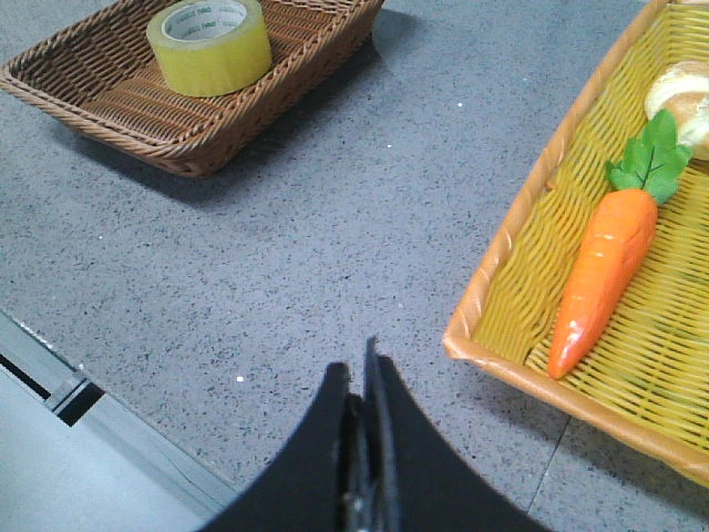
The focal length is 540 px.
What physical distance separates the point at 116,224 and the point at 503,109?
0.348m

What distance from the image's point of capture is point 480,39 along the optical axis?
0.578m

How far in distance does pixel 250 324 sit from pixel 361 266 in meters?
0.087

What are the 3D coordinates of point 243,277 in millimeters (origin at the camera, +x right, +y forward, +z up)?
(-78, 394, -18)

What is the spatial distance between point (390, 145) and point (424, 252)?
0.125 m

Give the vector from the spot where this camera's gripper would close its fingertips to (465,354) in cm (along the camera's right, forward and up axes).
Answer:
(5.1, 14.1, -1.6)

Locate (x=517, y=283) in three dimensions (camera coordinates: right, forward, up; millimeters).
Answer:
(95, 310, -17)

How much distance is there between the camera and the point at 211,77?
505 mm

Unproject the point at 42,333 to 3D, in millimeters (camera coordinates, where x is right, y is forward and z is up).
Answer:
(-211, 377, -55)

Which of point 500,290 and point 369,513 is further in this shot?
point 500,290

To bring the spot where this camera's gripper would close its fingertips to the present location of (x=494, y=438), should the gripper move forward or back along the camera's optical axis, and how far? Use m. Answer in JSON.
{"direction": "forward", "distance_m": 0.185}

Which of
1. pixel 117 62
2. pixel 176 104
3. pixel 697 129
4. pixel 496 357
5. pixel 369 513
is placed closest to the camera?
pixel 369 513

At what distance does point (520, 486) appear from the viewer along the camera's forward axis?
285mm

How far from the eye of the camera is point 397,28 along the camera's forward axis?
1.994 feet

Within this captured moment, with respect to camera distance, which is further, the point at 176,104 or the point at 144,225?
the point at 176,104

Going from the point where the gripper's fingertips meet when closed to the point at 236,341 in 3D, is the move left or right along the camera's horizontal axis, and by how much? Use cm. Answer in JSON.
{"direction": "left", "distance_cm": 7.8}

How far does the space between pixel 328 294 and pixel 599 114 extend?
0.233 meters

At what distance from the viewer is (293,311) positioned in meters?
0.370

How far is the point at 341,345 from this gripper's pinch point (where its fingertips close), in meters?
0.235

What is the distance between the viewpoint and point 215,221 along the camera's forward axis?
1.424 ft

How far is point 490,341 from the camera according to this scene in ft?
0.932

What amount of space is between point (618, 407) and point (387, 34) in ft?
1.491

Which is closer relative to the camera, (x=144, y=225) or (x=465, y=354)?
(x=465, y=354)

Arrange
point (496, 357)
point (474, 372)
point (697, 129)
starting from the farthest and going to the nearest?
1. point (697, 129)
2. point (474, 372)
3. point (496, 357)

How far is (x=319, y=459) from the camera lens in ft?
0.252

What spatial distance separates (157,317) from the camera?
1.237ft

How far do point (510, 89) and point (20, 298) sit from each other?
0.447 meters
